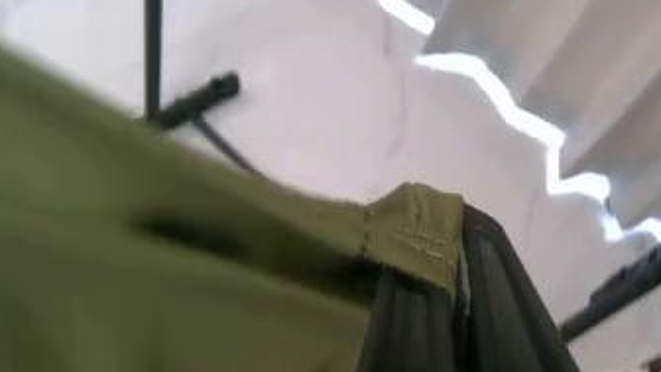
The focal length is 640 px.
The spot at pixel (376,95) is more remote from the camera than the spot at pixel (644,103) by 0.21 m.
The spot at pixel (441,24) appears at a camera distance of 1.43 m.
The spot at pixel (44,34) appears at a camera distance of 1.27 m.
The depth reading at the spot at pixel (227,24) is 1.40 m.
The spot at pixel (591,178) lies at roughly 1.36 m from the camera.
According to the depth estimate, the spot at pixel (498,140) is 1.41 m from the camera.
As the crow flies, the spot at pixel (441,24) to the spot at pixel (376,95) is 0.22 m.
